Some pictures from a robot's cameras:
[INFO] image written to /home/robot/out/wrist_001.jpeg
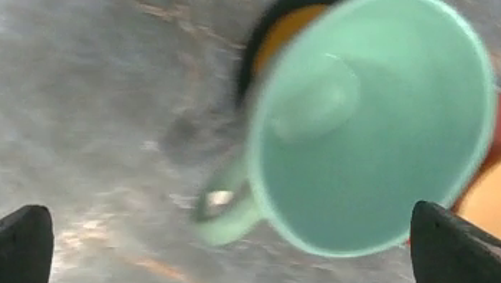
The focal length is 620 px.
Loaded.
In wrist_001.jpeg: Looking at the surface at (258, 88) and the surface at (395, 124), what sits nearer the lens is the surface at (258, 88).
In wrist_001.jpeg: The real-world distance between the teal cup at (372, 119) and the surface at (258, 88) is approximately 80 mm.
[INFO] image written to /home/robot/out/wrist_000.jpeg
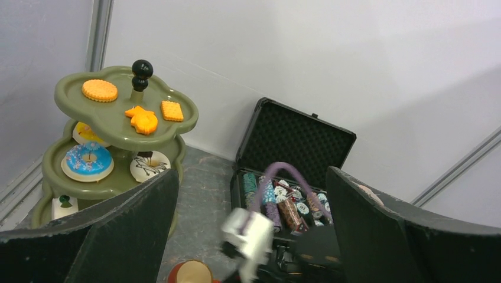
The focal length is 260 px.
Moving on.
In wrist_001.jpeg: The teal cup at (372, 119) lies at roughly 259 mm from the camera.
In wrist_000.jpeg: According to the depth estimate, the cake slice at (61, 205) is 427 mm from the camera.
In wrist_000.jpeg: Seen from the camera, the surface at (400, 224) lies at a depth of 73 mm.
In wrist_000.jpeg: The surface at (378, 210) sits 86 mm from the camera.
